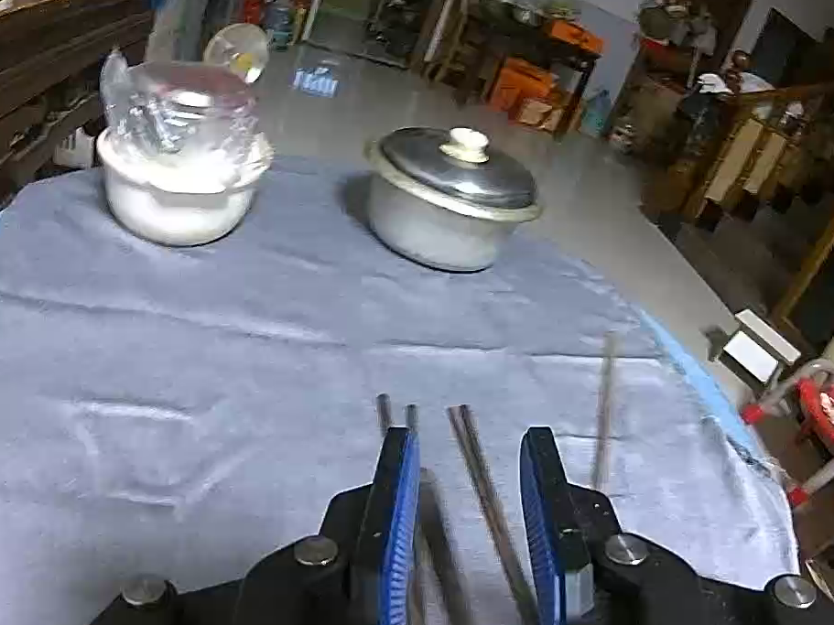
- straight-line distance the grey cloth located at column 110, row 405 to the plastic-wrapped white bowl located at column 171, row 215: 20.5 centimeters
- estimated width of the metal pot located at column 446, row 199: 19.2 centimeters
- farther object (the grey cloth located at column 110, row 405 | the metal pot located at column 446, row 199): the metal pot
